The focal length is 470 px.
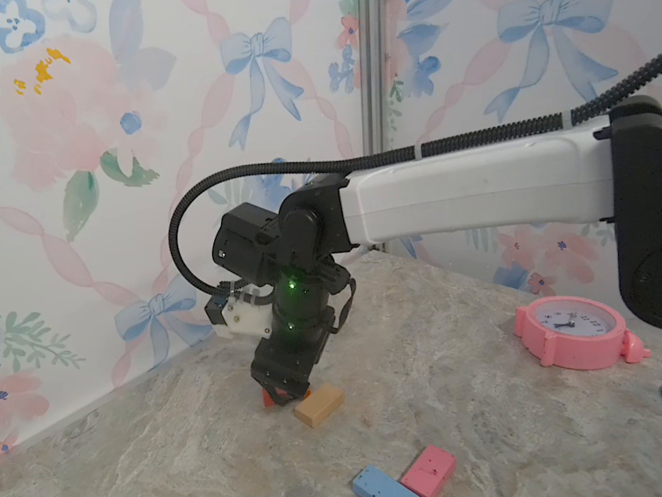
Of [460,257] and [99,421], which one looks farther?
[460,257]

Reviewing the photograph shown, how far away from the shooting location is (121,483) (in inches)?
18.67

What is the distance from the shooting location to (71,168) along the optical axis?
0.56 m

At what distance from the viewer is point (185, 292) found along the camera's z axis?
0.72 metres

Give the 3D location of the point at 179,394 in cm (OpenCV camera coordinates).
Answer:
(-21.0, 18.8, 60.6)

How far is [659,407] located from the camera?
570mm

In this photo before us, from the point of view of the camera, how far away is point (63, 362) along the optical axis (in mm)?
580

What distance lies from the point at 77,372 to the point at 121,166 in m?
0.28

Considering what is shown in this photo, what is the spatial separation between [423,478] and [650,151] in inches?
12.51

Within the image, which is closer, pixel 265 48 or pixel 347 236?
pixel 347 236

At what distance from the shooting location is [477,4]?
78.2 cm

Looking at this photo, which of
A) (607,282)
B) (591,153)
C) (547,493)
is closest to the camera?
(591,153)

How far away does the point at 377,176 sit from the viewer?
39.4 cm

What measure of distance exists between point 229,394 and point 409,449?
0.773 feet

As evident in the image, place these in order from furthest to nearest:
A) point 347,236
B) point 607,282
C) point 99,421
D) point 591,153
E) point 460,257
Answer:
point 460,257
point 607,282
point 99,421
point 347,236
point 591,153

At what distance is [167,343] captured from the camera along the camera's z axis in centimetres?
70.2

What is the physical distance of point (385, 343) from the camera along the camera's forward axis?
0.69 m

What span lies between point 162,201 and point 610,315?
24.04 inches

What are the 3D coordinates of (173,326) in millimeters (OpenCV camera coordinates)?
(-253, 117, 706)

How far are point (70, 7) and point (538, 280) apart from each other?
0.80 meters

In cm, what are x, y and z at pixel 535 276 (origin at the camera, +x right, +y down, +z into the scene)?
(32.7, 4.9, 86.2)

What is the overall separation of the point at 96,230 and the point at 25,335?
159mm

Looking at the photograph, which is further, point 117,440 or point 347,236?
point 117,440
